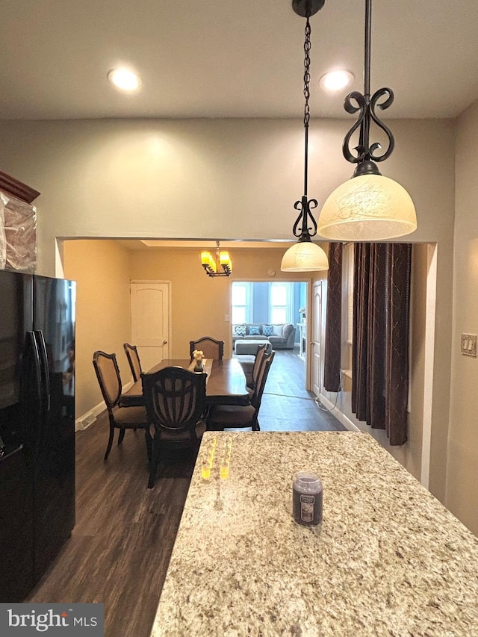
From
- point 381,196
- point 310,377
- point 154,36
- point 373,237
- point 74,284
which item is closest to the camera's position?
point 381,196

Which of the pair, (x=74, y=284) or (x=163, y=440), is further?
(x=163, y=440)

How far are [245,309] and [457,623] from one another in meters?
12.0

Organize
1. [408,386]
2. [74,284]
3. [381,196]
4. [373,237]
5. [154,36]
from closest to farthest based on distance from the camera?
[381,196] < [373,237] < [154,36] < [74,284] < [408,386]

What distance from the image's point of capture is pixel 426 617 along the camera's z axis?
73 cm

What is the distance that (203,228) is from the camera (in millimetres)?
2283

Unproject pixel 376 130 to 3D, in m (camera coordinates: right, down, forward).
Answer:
(0.90, -1.24, 2.23)

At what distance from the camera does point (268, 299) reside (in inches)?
496

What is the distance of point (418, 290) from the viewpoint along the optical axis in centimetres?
267

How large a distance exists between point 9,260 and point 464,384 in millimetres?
2916

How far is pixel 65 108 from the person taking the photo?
2.14 metres

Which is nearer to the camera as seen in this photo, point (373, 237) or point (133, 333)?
point (373, 237)

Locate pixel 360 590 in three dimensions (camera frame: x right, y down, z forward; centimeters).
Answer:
(29, 64, 80)

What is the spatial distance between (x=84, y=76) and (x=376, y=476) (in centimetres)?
244

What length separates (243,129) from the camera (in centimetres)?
228

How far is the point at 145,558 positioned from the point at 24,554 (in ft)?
2.27

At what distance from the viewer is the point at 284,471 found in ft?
4.48

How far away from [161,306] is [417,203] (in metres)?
4.94

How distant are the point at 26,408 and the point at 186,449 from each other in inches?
85.4

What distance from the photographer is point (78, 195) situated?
226 cm

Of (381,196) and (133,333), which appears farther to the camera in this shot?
(133,333)

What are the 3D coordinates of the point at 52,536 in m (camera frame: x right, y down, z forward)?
(-1.08, 1.26, 1.95)

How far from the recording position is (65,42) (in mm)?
1592
